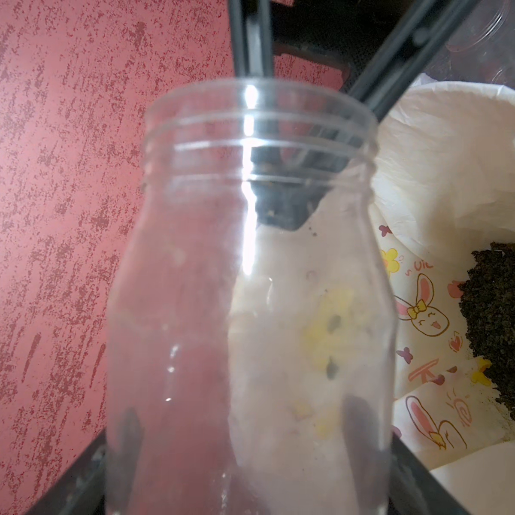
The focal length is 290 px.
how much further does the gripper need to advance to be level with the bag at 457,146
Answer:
15.3cm
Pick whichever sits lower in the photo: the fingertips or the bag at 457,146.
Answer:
the fingertips
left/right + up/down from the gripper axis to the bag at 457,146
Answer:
15.3cm to the right, 6.0cm up
